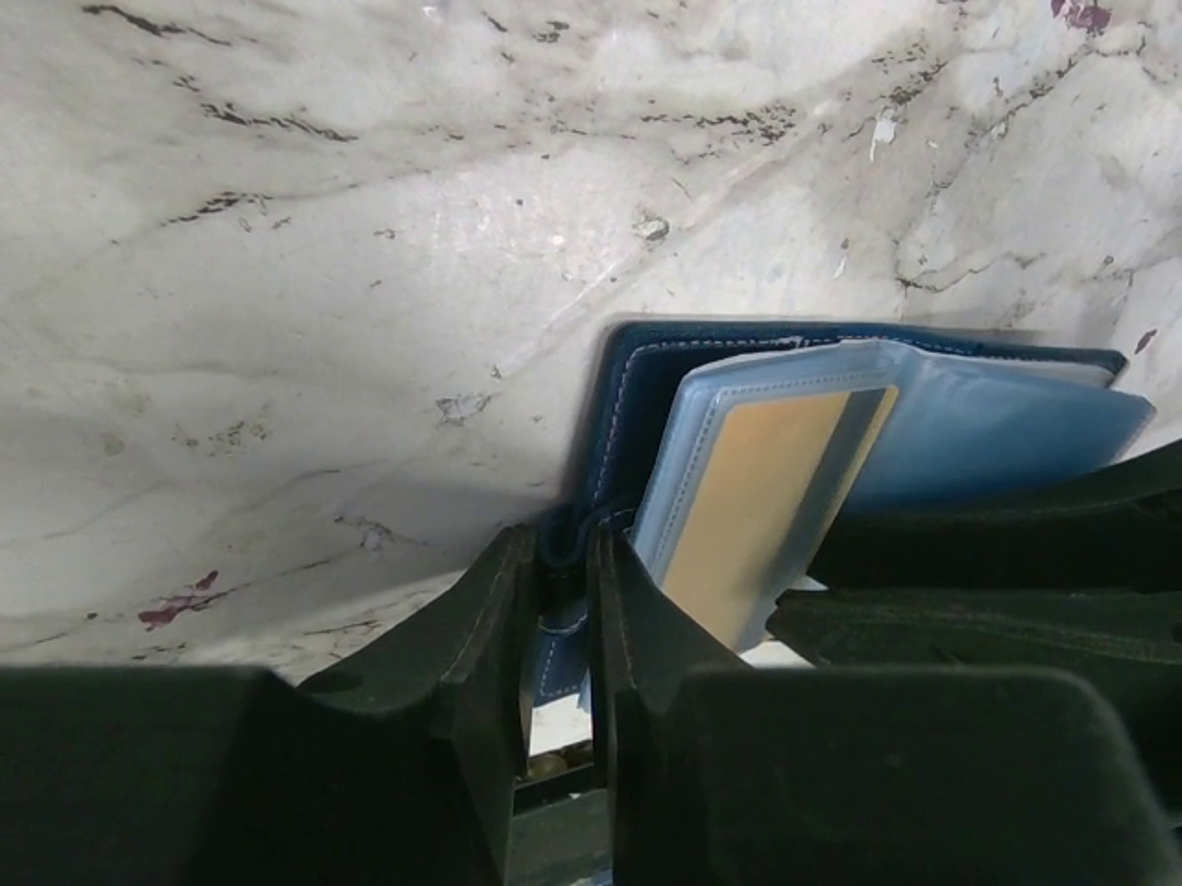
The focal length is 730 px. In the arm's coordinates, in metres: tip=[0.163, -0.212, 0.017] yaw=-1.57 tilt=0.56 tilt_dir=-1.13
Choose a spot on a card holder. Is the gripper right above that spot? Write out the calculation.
Card holder: at (1007, 434)
Spot straight below the gripper: (553, 528)
Gap right in the picture: about 0.119 m
Gap up in the picture: about -0.003 m
Picture right, in the arm's axes = (cos(yaw), sin(yaw)) = (cos(-1.57), sin(-1.57)) = (0.001, -1.000)
Picture up, in the arm's axes = (-sin(yaw), cos(yaw)) = (1.000, 0.001)
Move = gap right * picture right + gap up * picture up = 0.119 * (0.001, -1.000) + (-0.003) * (1.000, 0.001) = (-0.003, -0.119) m
New position = tip + move = (0.163, -0.212) + (-0.003, -0.119) = (0.160, -0.331) m
Distance to move = sqrt((-0.003)^2 + (-0.119)^2) = 0.119 m
Lined up (within 0.02 m)? 0.119 >= 0.02, so no
